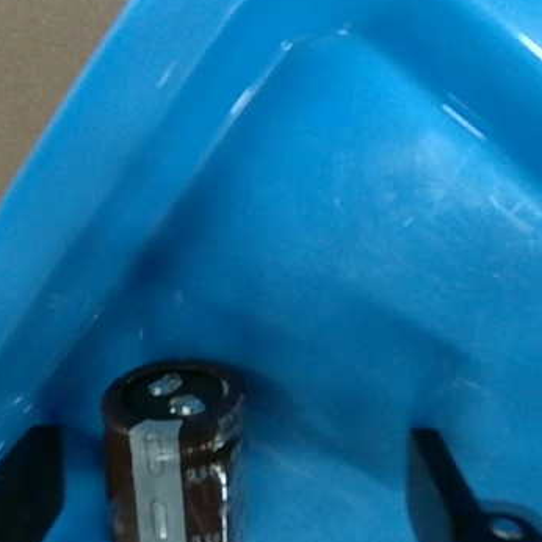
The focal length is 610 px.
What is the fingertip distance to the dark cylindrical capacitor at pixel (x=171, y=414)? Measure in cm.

5.4 cm

